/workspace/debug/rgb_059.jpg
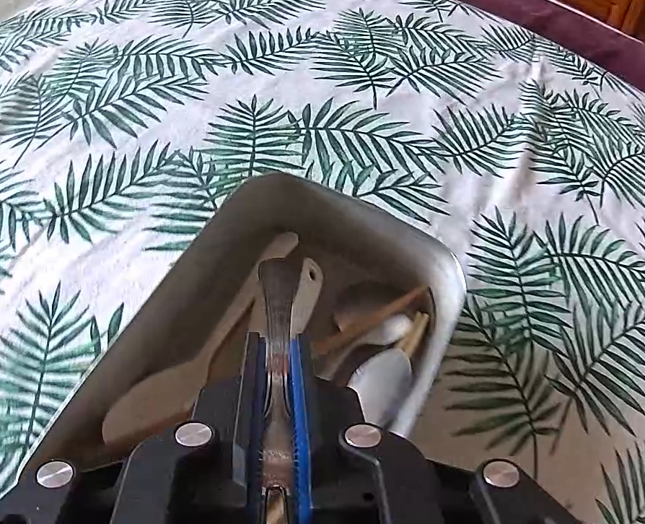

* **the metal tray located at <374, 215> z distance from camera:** 222 mm
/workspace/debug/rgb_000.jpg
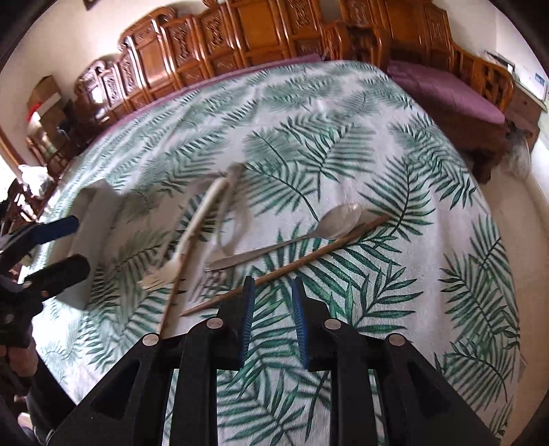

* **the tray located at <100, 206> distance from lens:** 238 mm
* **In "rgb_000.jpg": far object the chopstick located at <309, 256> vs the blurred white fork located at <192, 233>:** the blurred white fork
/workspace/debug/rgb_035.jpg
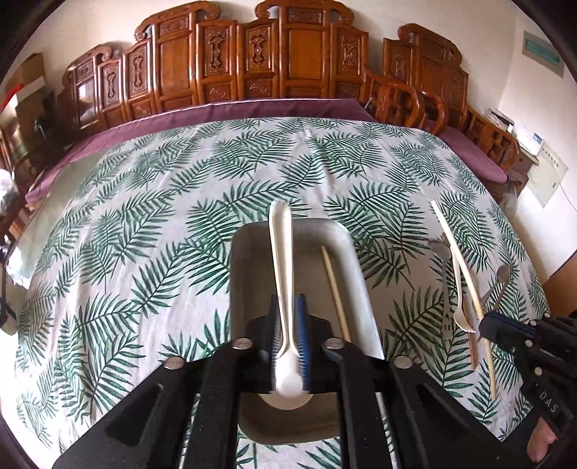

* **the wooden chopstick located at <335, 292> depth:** 239 mm
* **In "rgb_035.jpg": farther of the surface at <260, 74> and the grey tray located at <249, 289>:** the surface at <260, 74>
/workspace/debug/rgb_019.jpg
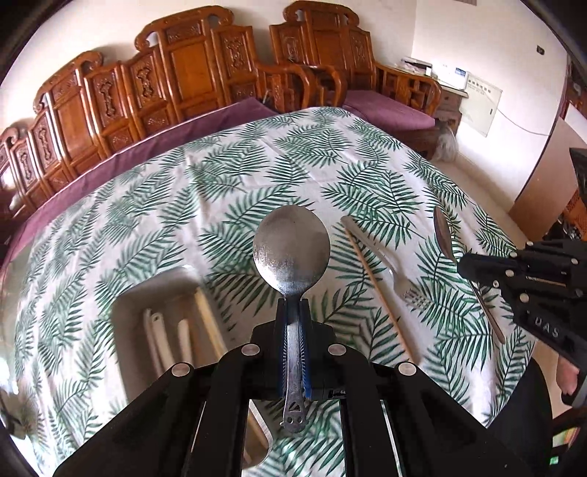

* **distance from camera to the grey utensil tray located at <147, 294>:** 220 mm
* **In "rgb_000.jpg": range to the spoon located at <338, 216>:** 181 mm
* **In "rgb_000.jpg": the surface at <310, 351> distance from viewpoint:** 67 mm
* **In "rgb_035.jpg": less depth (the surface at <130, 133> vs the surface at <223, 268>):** the surface at <223, 268>
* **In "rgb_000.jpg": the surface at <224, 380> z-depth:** 132 mm
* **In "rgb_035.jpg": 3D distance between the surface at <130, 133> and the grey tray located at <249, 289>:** 1123 mm
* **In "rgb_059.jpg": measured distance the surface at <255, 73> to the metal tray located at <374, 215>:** 210 mm
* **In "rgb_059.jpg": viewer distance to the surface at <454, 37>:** 429 mm
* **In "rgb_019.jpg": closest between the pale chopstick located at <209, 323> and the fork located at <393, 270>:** the pale chopstick
